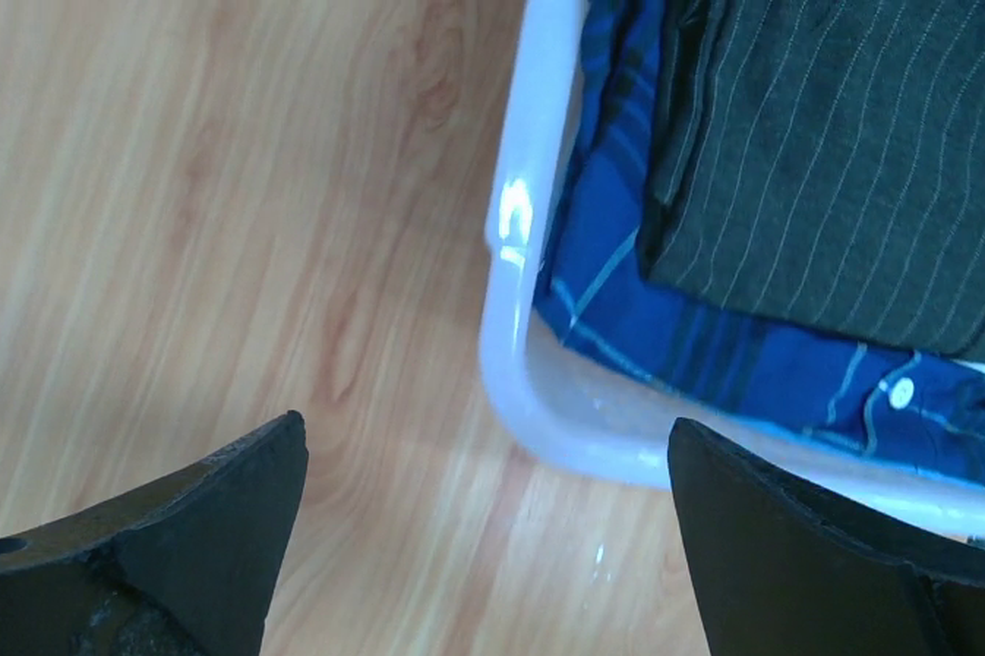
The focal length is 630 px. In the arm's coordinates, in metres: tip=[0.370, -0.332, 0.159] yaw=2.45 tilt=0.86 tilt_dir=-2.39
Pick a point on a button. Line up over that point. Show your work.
Button: pixel (902, 394)
Where the gripper would land: (440, 383)
Gap right in the picture ≈ 0.176 m
Gap up in the picture ≈ 0.002 m
Picture right, in the arm's axes = (cos(yaw), sin(yaw)) = (cos(2.45), sin(2.45)) = (-0.770, 0.638)
Picture up, in the arm's axes = (-sin(yaw), cos(yaw)) = (-0.638, -0.770)
Move = gap right * picture right + gap up * picture up = 0.176 * (-0.770, 0.638) + 0.002 * (-0.638, -0.770) = (-0.137, 0.111) m
Goal = tip + move = (0.370, -0.332) + (-0.137, 0.111) = (0.233, -0.221) m
Distance to move = sqrt((-0.137)^2 + 0.111^2) = 0.176 m
Lined up already (within 0.02 m)? 0.176 >= 0.02, so no
